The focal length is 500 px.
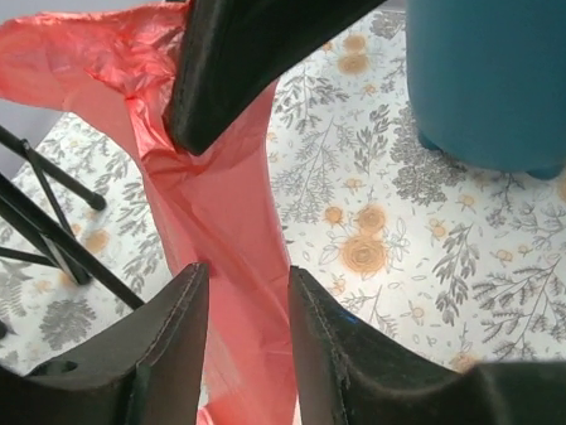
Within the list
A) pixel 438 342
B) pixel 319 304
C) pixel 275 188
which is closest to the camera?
pixel 319 304

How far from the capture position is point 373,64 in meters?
0.643

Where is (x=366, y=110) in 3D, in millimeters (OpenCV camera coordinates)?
(99, -122, 601)

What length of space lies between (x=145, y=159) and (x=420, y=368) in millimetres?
85

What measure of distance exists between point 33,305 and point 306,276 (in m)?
0.487

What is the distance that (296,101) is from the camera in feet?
2.062

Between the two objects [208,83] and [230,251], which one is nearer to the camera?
[208,83]

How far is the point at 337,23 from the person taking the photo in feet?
0.438

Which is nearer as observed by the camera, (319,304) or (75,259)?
(319,304)

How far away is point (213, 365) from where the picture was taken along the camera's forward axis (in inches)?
7.02

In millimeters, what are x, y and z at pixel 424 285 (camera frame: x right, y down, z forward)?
(132, 68, 470)

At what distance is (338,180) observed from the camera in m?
0.551

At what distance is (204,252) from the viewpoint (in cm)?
14.5

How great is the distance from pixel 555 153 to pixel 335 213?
8.32 inches

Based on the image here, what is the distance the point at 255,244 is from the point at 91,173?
1.728 ft

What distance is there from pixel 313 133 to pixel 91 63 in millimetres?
490

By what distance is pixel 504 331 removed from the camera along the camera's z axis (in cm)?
43.7

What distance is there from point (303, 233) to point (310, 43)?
39.5 centimetres

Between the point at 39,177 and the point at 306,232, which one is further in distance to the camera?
the point at 306,232

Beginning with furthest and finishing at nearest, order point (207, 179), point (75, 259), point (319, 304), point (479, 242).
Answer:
point (479, 242) > point (75, 259) > point (207, 179) > point (319, 304)

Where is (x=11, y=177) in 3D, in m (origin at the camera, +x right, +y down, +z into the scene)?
(-0.366, -0.048, 0.644)

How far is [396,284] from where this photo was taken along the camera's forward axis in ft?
1.558

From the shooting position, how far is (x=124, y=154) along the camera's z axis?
0.626 m
